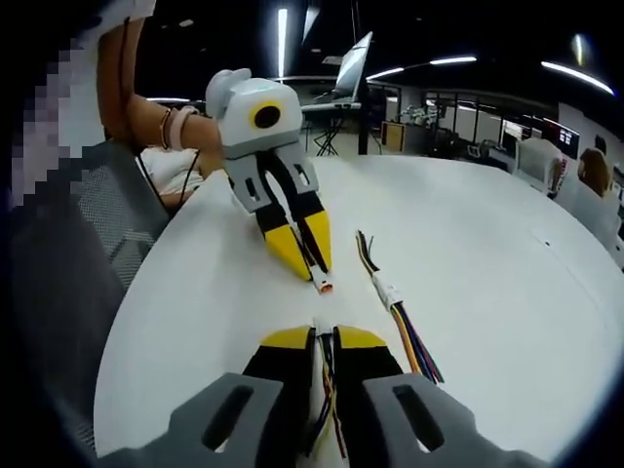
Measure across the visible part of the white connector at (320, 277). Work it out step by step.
Real size ≈ 2.5 cm
Opposite edges: (314, 265), (327, 292)
Apparent size = √((327 - 314)² + (292 - 265)²) = 30 px
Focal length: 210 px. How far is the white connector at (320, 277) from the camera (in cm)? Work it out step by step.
Distance = focal length × real size / apparent size = 210 × 2.5 / 30 = 17.5 cm
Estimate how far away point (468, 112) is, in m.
3.071
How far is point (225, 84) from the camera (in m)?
0.125
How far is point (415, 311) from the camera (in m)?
0.134
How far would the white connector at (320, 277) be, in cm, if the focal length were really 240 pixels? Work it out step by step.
Distance = focal length × real size / apparent size = 240 × 2.5 / 30 = 20.0 cm
